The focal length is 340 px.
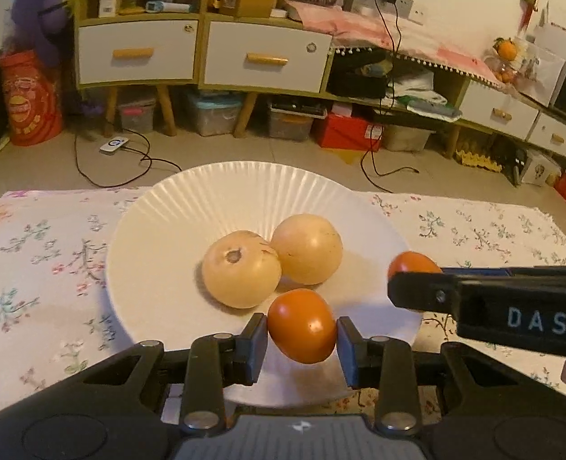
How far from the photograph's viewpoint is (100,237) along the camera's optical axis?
9.68 inches

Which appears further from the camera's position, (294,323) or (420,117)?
(420,117)

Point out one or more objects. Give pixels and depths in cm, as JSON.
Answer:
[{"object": "orange fruit", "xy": [302, 325], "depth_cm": 13.7}, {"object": "white fluted plate", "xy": [167, 226], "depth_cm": 23.3}]

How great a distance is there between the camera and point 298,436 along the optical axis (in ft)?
0.172

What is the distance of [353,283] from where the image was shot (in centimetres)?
23.7

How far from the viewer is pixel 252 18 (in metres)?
0.813

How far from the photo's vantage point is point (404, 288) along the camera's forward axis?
0.453ft

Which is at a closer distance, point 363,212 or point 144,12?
point 363,212

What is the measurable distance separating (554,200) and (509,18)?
3.121 feet

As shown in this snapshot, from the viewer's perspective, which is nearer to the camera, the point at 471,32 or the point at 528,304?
the point at 528,304

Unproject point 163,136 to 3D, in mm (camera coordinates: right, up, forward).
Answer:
(-394, 311, 1028)

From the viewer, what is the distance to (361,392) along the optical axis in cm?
19.1

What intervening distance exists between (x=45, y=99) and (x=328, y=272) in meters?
1.149

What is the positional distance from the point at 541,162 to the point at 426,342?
5.335 ft

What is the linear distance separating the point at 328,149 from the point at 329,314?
3.437 feet

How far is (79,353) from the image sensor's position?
6.79 inches

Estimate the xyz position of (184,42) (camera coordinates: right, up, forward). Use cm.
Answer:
(-28.4, 53.0, 81.3)

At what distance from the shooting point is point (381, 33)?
90.2 centimetres
